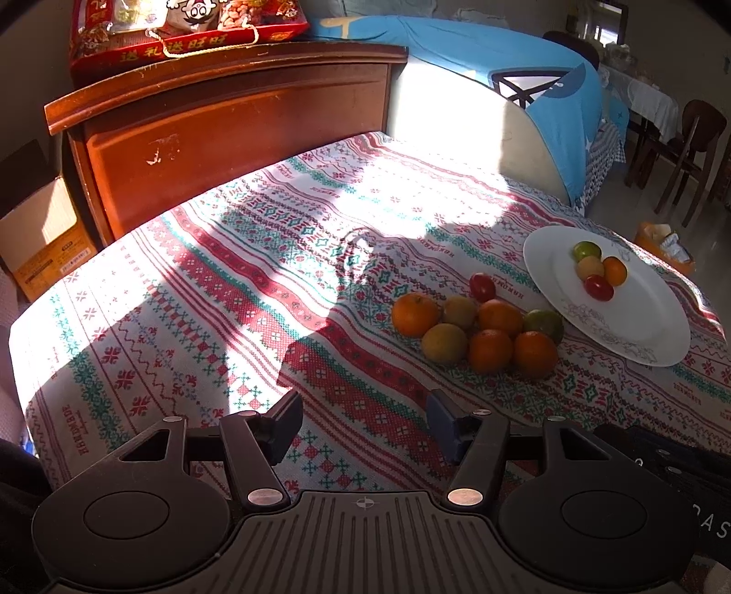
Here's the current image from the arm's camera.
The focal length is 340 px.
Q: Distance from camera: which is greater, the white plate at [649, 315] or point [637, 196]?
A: Point [637, 196] is further.
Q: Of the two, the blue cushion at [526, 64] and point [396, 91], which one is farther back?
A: My answer is point [396, 91].
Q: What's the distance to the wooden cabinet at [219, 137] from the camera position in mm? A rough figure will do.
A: The wooden cabinet at [219, 137] sits about 304 mm away.
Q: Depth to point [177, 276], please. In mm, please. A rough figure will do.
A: Close to 247 mm.
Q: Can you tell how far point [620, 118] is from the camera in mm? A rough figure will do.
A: Depth: 1221 mm.
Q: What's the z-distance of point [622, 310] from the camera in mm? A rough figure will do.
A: 259 mm or so.
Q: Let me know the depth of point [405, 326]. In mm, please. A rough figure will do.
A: I'd say 216 mm.
